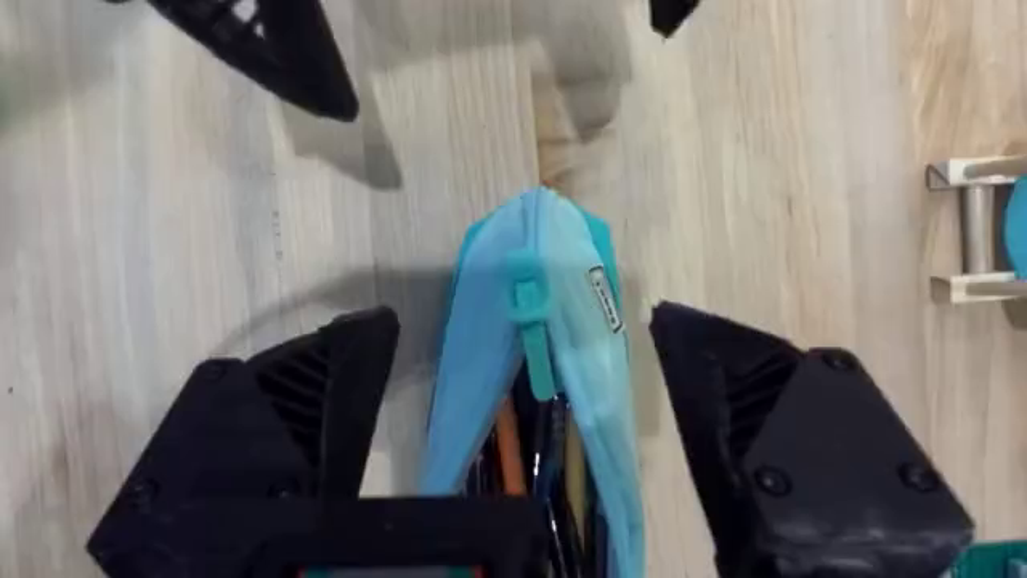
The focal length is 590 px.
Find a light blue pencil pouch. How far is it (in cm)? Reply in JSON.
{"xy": [536, 289], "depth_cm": 21.7}
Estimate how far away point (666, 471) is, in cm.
33.2
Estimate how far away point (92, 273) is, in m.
0.29
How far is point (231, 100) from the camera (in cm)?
29.7
